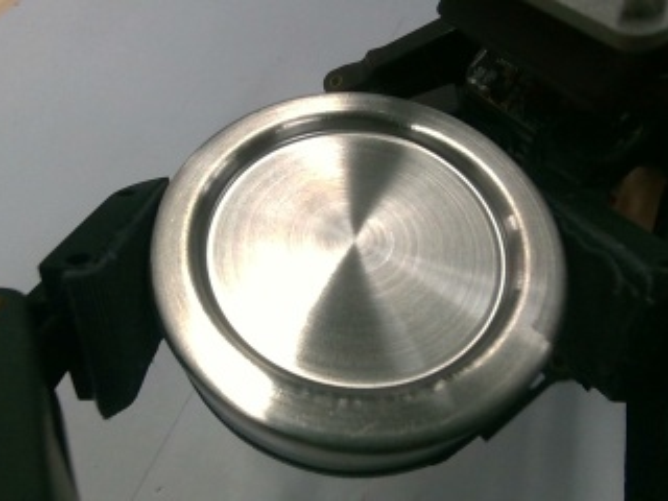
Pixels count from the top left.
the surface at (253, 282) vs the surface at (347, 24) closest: the surface at (253, 282)
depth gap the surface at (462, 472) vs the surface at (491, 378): 13.9 cm
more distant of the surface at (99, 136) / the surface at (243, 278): the surface at (99, 136)
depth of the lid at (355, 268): 8.0 cm
